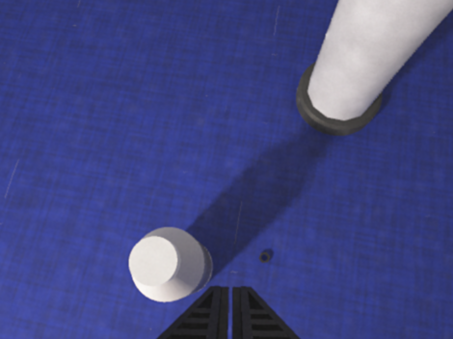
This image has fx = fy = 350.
For alignment with the nut, what lateral step should the arm take? No need to be exact. right: 0.03 m
Quick check: fingertips to the nut, along the approach axis, how far? No need to be exact. roughly 0.23 m
How far to go forward till I'm level with the bottle? No need to be exact. roughly 0.10 m
Give me the fingertip distance to the surface at [78, 220]. No need to be exact. roughly 0.30 m
In gripper-forward terms, how far away is the surface at [237, 58] from the tips? No need to be exact. roughly 0.33 m
Would the gripper still be short of the surface at [188, 141] after advancing 0.47 m in the direction it points? Return a boolean. false
